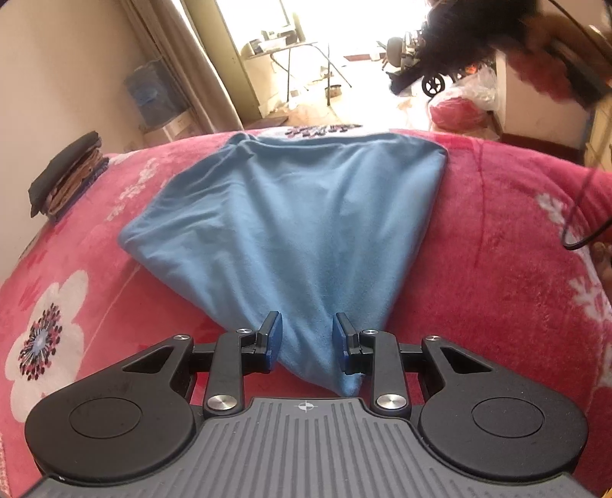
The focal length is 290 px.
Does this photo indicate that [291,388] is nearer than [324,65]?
Yes

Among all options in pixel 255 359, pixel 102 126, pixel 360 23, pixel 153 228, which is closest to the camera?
pixel 255 359

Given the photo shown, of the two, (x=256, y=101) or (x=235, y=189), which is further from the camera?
(x=256, y=101)

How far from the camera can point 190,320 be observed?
0.714 feet

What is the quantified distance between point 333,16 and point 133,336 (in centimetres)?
298.9

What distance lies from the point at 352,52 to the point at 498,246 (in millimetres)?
2991

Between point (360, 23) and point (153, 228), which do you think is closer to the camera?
point (153, 228)

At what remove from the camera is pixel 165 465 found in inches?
1.56

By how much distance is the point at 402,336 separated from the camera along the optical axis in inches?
6.48

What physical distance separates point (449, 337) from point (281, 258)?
0.126 meters

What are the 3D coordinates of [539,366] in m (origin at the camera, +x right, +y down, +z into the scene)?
(0.141, 0.069, 0.121)

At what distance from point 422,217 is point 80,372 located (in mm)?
356

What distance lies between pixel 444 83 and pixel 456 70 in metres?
1.678

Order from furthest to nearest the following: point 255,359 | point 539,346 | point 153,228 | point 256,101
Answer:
point 256,101, point 153,228, point 539,346, point 255,359

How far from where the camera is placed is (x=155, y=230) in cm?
26.5

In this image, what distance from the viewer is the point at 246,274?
201mm

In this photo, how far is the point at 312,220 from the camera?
0.220 metres

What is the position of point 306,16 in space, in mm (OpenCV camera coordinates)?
(-3, -1557, 1418)

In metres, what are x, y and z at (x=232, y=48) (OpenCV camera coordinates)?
(-0.480, -1.321, 1.469)

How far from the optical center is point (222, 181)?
0.302m

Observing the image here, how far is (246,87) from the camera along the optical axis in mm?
1698

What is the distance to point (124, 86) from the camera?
1.266 metres

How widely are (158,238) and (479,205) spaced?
29.9cm
